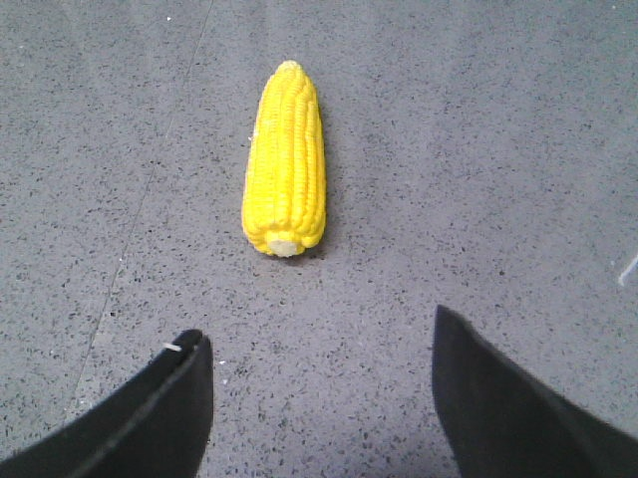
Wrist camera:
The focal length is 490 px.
Q: Is it a move to the right to line the TCP up with the corn? Write 1 for yes and 0 for no.
A: 0
Q: Determine the axial distance between the fingertips and the corn.
A: Roughly 17.5 centimeters.
